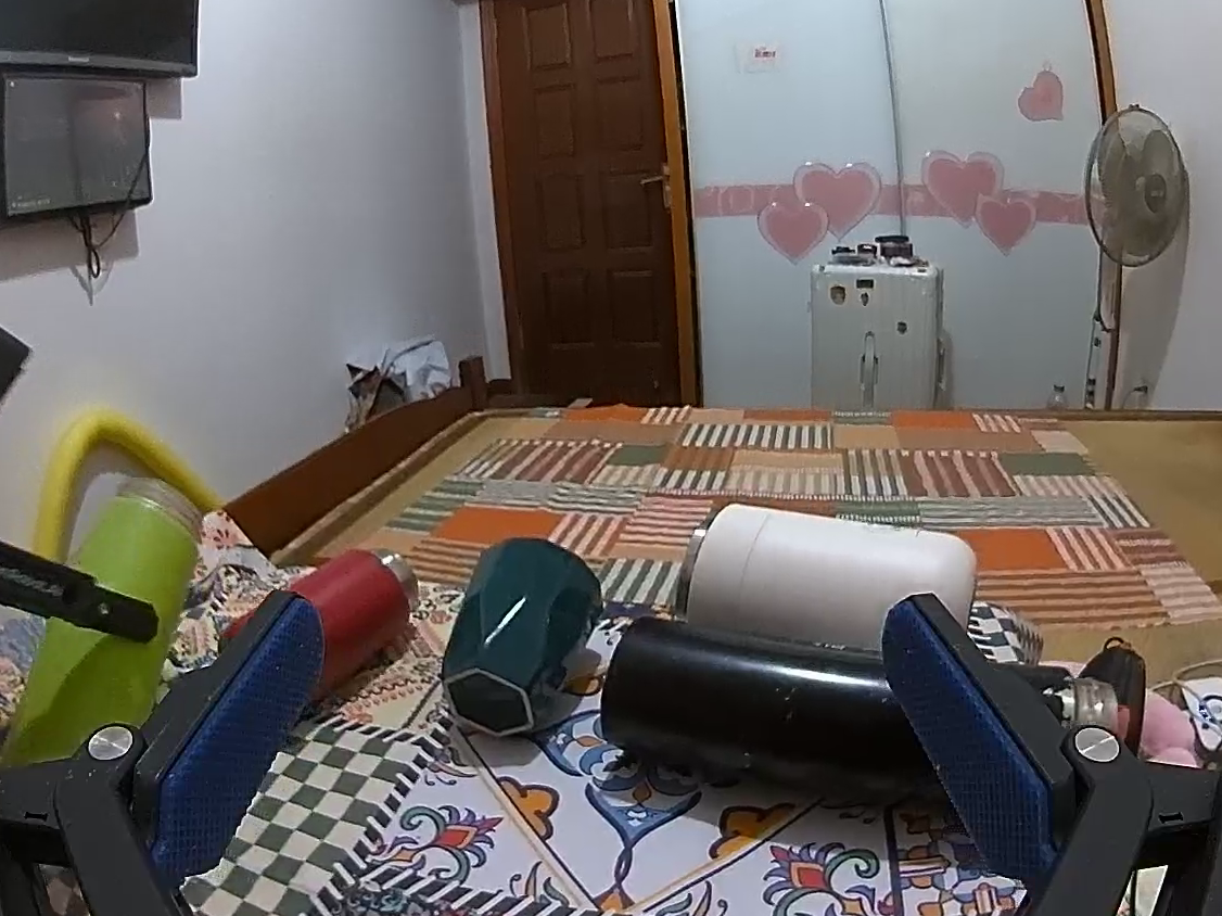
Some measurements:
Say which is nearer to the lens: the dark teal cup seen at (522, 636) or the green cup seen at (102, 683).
Pretty sure it's the green cup.

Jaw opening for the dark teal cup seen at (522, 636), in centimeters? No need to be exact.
Somewhere near 6 centimeters.

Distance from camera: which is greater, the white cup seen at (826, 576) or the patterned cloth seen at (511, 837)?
Looks like the white cup.

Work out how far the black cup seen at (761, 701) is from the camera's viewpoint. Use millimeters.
It's 227 millimeters away.

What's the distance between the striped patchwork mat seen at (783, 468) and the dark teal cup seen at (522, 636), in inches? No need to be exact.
34 inches

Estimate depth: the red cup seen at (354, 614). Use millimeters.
325 millimeters, roughly.

